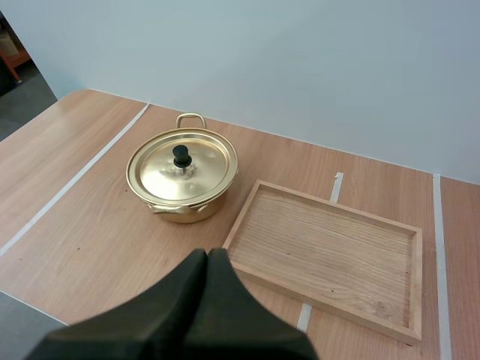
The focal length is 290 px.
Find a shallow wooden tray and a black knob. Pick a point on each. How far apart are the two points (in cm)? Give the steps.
Shallow wooden tray: pixel (349, 262), depth ≈ 41.2 cm
Black knob: pixel (182, 160), depth ≈ 43.9 cm
Offset across the image ≈ 28.2 cm
Depth offset = 43.9 − 41.2 = 2.7 cm
Distance = √(offset across the image² + depth offset²) = √(28.2² + 2.7²) = 28.3 cm
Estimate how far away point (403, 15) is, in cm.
37.5
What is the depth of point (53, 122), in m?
0.646
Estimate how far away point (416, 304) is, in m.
0.356
